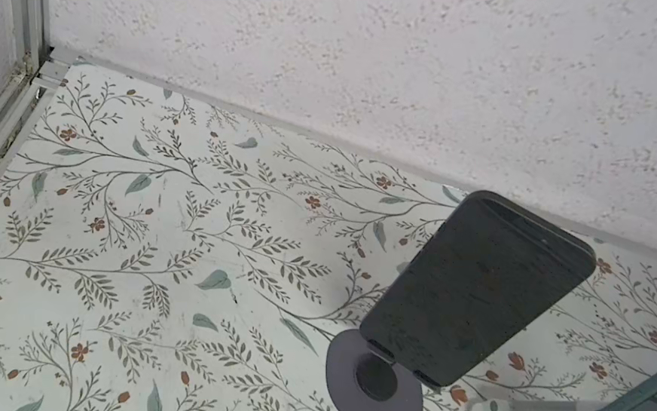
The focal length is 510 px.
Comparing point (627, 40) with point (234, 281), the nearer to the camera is point (234, 281).
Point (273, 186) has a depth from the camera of 20.8 in.
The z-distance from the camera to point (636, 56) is 22.2 in.
